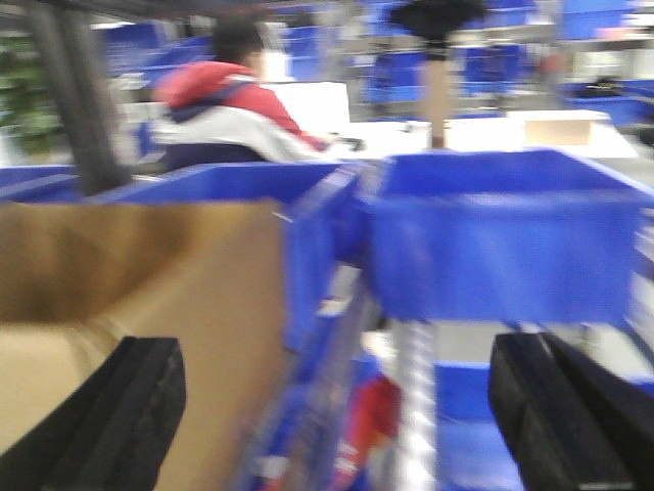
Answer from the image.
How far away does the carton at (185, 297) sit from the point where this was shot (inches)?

12.7 inches.

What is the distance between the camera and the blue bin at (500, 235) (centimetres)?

62.2 centimetres.

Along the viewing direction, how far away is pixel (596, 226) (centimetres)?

59.8 centimetres.

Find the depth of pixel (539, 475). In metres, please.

0.087 metres.

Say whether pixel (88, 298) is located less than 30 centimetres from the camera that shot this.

No.

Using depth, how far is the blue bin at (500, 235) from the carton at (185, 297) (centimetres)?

42.8 centimetres.

